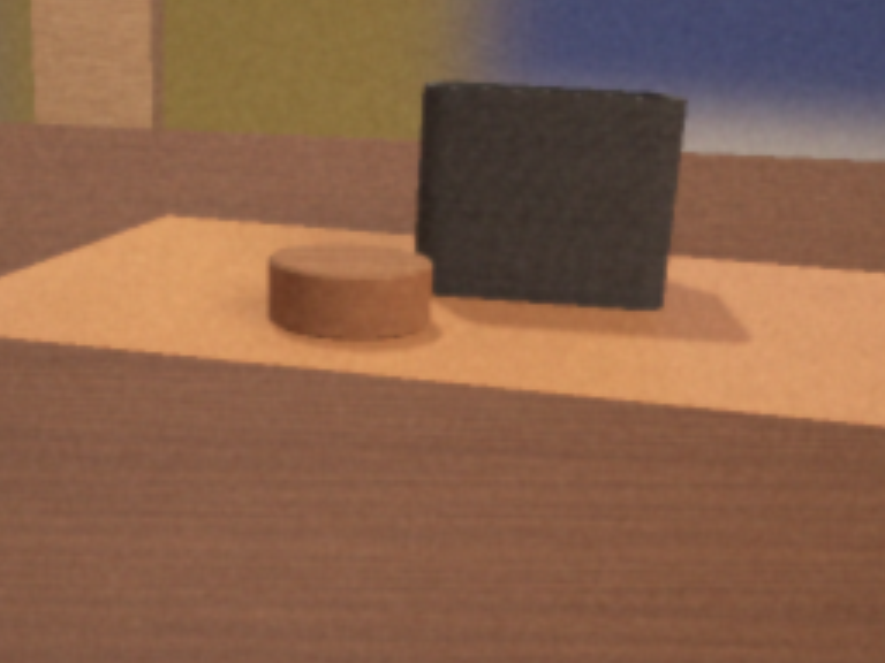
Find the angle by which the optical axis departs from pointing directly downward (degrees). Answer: Approximately 75 degrees.
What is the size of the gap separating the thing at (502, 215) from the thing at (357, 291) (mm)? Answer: Approximately 23 mm.
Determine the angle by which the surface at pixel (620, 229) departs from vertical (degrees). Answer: Approximately 0 degrees.
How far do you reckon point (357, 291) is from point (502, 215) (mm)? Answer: Approximately 83 mm.
